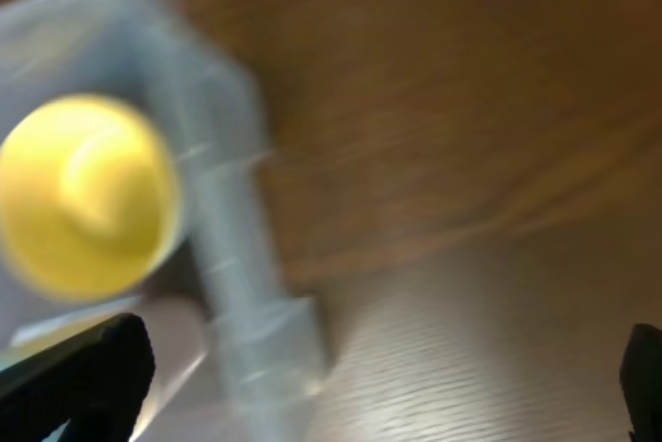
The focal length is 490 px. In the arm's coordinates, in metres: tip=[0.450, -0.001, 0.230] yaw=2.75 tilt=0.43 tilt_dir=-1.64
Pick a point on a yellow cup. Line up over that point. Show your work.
Yellow cup: pixel (82, 184)
Spot straight below the gripper: (432, 225)
Offset right in the picture ≈ -0.226 m
Offset up in the picture ≈ 0.027 m
Picture right, in the arm's axes = (cos(yaw), sin(yaw)) = (cos(2.75), sin(2.75)) = (-0.924, 0.382)
Picture up, in the arm's axes = (-sin(yaw), cos(yaw)) = (-0.382, -0.924)
Move = offset right × picture right + offset up × picture up = -0.226 × (-0.924, 0.382) + 0.027 × (-0.382, -0.924) = (0.199, -0.111) m
Target = tip + move = (0.450, -0.001) + (0.199, -0.111) = (0.649, -0.112) m
Distance to move = √(0.199² + (-0.111)²) = 0.228 m
Lined up before moving (within 0.02 m)? 0.228 ≥ 0.02, so no
